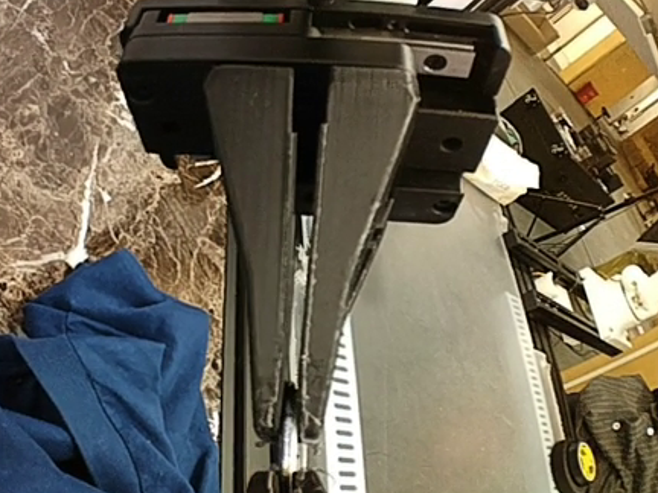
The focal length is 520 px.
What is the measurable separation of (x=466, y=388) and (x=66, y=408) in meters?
0.426

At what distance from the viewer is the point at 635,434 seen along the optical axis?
70.1 cm

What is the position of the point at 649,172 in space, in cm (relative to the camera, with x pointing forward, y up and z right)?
(416.8, 62.6, 295.7)

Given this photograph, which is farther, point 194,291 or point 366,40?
point 194,291

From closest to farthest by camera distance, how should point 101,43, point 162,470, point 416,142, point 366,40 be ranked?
point 366,40 < point 416,142 < point 162,470 < point 101,43

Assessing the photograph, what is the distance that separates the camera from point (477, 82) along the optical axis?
0.133 m

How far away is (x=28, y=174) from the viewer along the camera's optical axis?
0.301 m

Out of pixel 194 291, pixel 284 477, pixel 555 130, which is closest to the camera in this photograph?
pixel 284 477

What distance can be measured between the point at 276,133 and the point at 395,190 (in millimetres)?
57

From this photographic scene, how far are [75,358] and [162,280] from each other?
0.128 meters

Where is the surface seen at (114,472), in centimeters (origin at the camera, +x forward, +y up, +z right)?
(20.6, -10.3, -9.3)

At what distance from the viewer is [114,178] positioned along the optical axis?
352mm

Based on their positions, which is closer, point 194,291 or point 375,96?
point 375,96

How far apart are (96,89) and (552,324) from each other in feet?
2.393

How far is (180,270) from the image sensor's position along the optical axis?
35.7cm

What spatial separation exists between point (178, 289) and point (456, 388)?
1.032 ft

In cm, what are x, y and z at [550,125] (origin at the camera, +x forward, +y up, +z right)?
(335.9, 81.1, 155.4)

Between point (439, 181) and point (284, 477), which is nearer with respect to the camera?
point (284, 477)

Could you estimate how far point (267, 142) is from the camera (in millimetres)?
107

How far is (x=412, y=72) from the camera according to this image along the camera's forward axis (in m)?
0.112

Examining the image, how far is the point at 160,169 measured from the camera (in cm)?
38.8

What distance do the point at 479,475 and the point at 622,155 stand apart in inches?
186.32

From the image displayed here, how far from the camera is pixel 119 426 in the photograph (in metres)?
0.221
